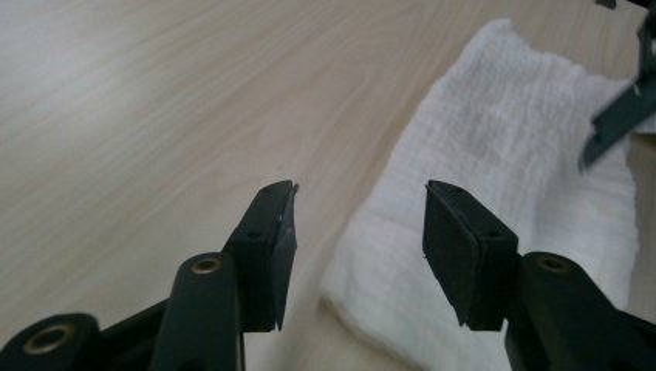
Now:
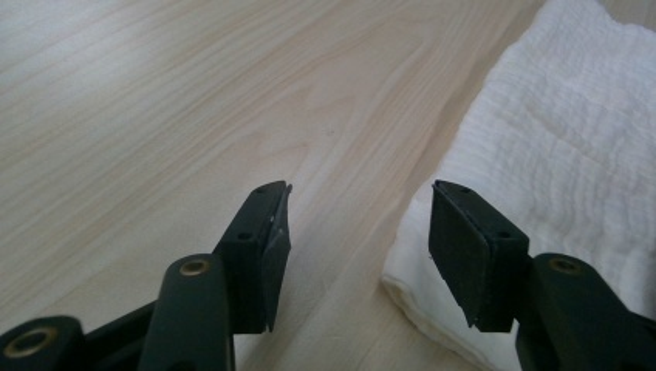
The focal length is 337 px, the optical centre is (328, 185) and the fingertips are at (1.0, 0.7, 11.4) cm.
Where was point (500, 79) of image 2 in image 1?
[426, 111]
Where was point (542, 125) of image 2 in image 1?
[464, 149]
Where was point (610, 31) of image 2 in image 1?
[528, 61]
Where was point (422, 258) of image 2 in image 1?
[352, 274]
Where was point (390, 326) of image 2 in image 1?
[329, 332]
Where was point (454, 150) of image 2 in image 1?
[384, 177]
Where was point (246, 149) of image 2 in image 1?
[206, 185]
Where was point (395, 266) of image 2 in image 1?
[329, 282]
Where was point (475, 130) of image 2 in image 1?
[403, 158]
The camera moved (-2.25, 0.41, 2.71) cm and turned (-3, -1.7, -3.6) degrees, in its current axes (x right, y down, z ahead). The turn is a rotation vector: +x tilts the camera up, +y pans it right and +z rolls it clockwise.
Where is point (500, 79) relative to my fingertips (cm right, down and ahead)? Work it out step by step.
Match in image 1: (426, 111)
Lens distortion: small
Without the rotation = (426, 111) rotated by (3, 1.7, 3.6) degrees = (443, 98)
Disparity in x = 443 - 500 = -57 px
Pixels from centre = 443 - 328 = 115 px
Depth = (focal length * move right - pixels from centre * move ahead) / disparity = (337 * (-2.25) - 115 * 2.71) / (-57) = (-758.25 - 311.65) / (-57) = -1069.9 / (-57) = 18.8 cm
Right of the camera = (x - centre x) * depth / focal length = (500 - 328) * 18.8 / 337 = 9.6 cm
Down from the camera = (y - centre y) * depth / focal length = (79 - 185) * 18.8 / 337 = -5.9 cm
Offset = (right, down, depth) - fingertips = (9.6, -5.9, 18.8) - (1.0, 0.7, 11.4) = (8.6, -6.6, 7.4) cm
Would the fingertips close on that exact spot? no
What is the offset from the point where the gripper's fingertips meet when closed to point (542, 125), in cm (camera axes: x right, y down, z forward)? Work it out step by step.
Match in image 1: (464, 149)
Lens distortion: small
Without the rotation = (464, 149) rotated by (3, 1.7, 3.6) degrees = (479, 140)
Disparity in x = 479 - 542 = -63 px
Pixels from centre = 479 - 328 = 151 px
Depth = (focal length * move right - pixels from centre * move ahead) / disparity = (337 * (-2.25) - 151 * 2.71) / (-63) = (-758.25 - 409.21) / (-63) = -1167.46 / (-63) = 18.5 cm
Right of the camera = (x - centre x) * depth / focal length = (542 - 328) * 18.5 / 337 = 11.7 cm
Down from the camera = (y - centre y) * depth / focal length = (125 - 185) * 18.5 / 337 = -3.3 cm
Offset = (right, down, depth) - fingertips = (11.7, -3.3, 18.5) - (1.0, 0.7, 11.4) = (10.7, -4.0, 7.1) cm
Would the fingertips close on that exact spot? no
